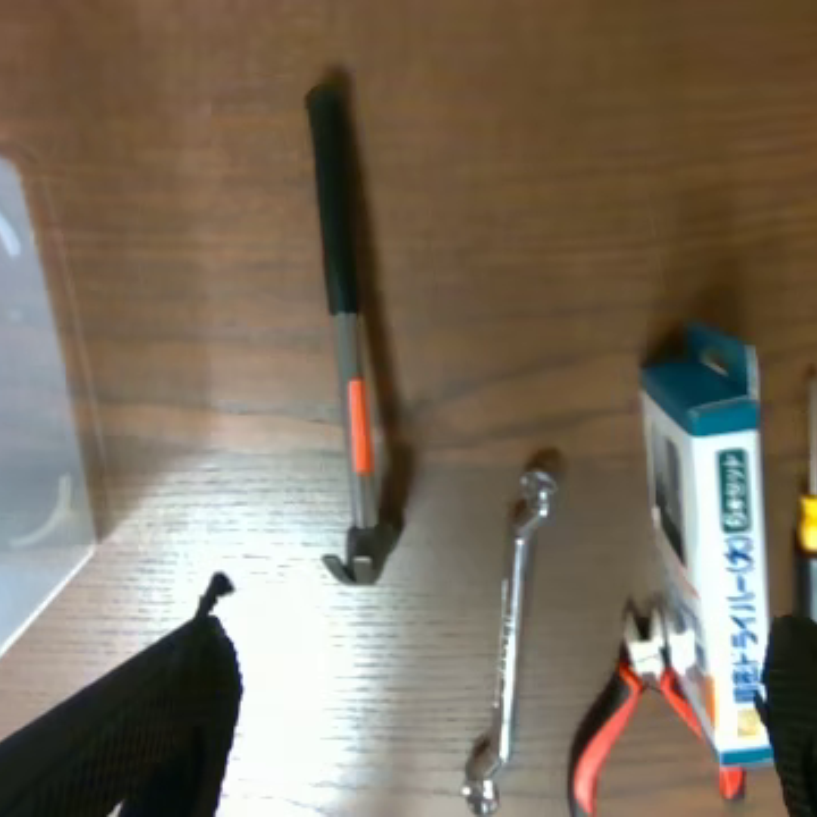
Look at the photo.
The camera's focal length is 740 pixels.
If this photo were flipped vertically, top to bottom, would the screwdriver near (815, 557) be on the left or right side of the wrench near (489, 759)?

right

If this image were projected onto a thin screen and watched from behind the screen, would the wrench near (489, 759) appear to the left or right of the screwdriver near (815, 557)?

right

